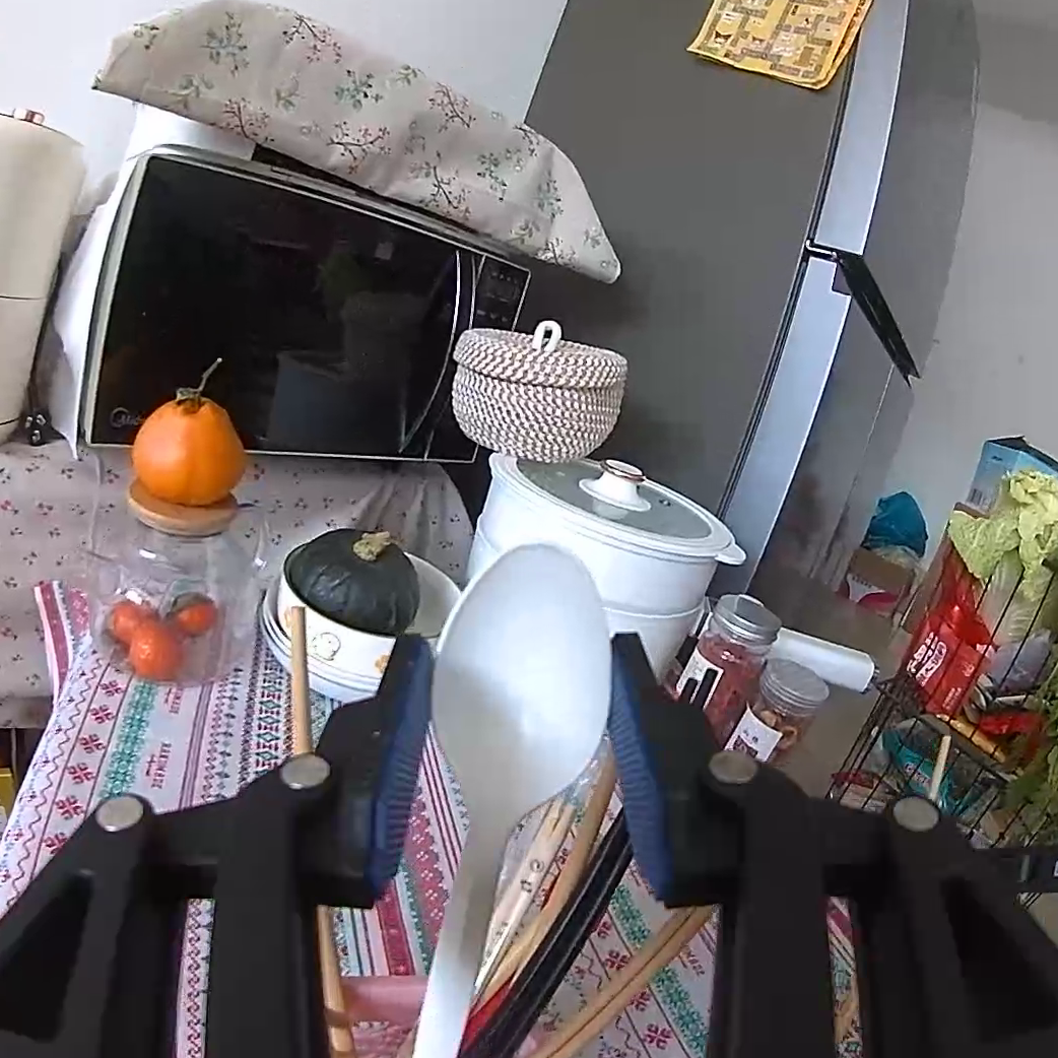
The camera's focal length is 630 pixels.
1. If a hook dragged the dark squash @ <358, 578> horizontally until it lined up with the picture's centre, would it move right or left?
right
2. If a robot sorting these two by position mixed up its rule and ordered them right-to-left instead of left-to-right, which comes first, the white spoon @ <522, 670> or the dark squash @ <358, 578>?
the white spoon
